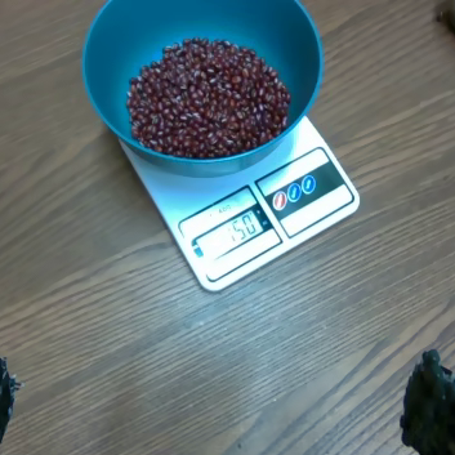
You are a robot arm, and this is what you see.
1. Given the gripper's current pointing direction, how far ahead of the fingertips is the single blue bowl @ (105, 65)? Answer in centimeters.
About 26.6 cm.
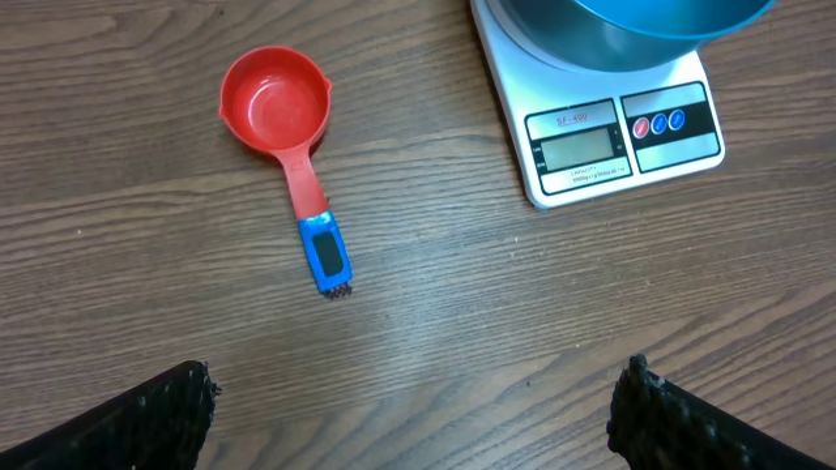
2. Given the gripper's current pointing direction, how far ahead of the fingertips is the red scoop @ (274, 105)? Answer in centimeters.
About 21.2 cm.
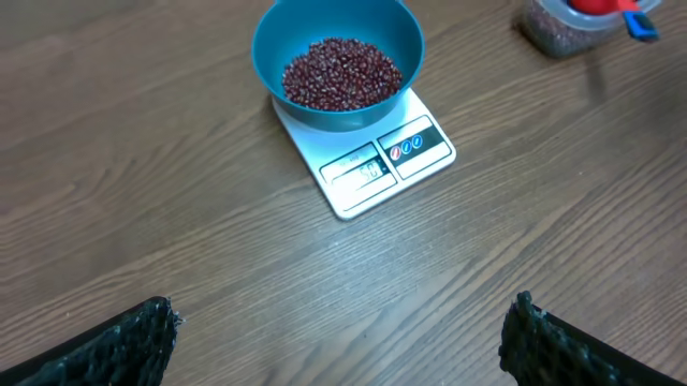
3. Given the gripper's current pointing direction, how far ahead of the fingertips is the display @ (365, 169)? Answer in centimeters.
About 28.1 cm.
